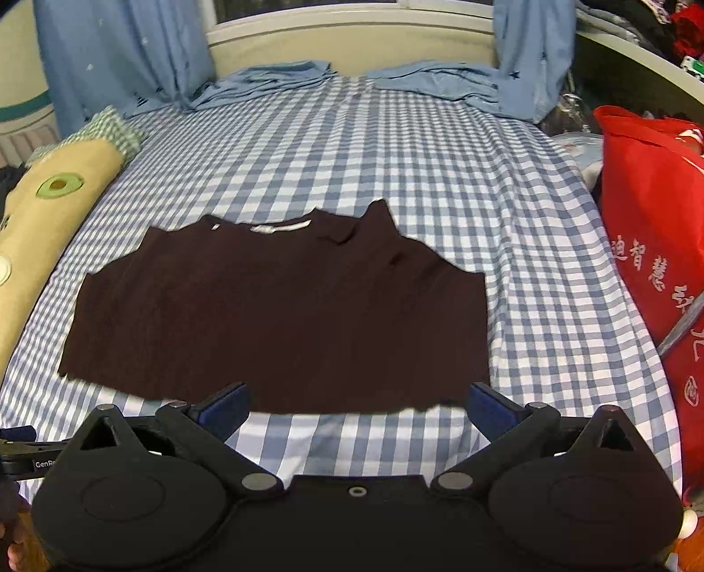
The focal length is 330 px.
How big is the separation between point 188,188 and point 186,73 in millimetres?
692

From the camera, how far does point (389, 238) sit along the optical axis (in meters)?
0.519

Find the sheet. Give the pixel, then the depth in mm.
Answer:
[511,229], 512 mm

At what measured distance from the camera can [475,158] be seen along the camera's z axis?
2.289ft

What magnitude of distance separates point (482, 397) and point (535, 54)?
1.146 meters

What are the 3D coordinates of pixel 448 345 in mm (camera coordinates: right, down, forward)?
(118, 72, 392)

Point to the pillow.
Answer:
[46,220]

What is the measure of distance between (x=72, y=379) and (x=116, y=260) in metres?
0.245

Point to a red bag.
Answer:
(658, 247)

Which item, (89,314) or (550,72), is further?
(550,72)

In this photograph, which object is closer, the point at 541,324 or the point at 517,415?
the point at 517,415

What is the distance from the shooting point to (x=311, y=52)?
1.078m

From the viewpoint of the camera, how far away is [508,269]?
45.3 cm

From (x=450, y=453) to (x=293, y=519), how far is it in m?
0.329

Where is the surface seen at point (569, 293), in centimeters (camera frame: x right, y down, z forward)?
(34.1, 0.7, 44.7)

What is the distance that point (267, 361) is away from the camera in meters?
0.399

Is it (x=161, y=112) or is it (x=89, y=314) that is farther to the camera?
(x=161, y=112)

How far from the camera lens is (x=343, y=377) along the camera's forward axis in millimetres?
381

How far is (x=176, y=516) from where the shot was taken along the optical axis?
1.58 inches

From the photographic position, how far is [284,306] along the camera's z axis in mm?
446
